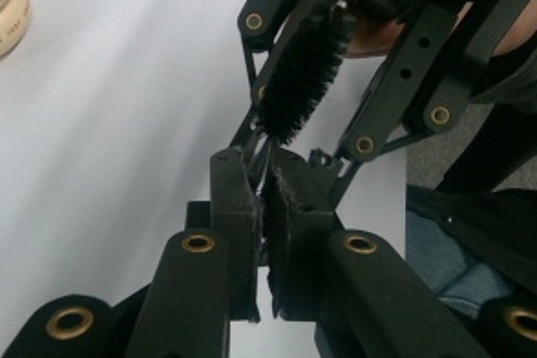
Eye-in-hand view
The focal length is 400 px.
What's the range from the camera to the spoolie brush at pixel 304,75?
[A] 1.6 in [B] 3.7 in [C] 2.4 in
B
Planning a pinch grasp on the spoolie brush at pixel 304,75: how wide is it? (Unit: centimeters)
1.3 cm
